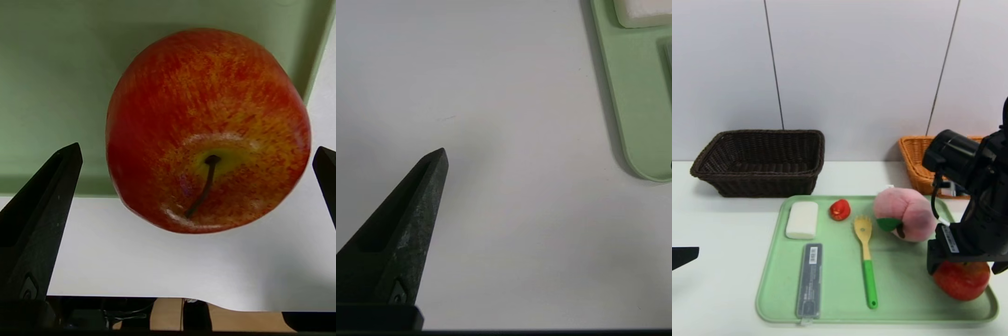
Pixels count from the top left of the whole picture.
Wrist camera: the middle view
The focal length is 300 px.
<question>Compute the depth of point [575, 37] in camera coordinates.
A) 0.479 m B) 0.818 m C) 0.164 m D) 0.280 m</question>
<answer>D</answer>
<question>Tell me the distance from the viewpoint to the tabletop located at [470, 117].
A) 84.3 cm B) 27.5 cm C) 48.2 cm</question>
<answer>B</answer>
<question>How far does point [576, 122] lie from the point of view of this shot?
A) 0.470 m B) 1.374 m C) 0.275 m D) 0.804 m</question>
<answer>C</answer>
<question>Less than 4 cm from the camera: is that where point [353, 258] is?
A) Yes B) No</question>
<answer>B</answer>
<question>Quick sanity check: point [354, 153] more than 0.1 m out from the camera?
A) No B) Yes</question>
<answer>B</answer>
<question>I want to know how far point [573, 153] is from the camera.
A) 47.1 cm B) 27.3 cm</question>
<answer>B</answer>
